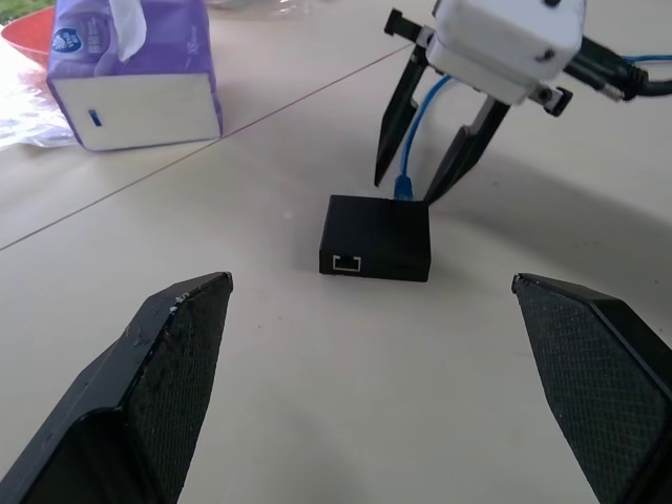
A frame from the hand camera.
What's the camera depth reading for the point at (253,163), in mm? The point at (253,163) sits about 254 mm away.
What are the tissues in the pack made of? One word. Paper
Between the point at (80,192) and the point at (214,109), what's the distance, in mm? About 92 mm, straight-line.
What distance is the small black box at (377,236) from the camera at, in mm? 195 mm from the camera.
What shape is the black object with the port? It is a flat rectangular box.
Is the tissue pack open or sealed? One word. Open
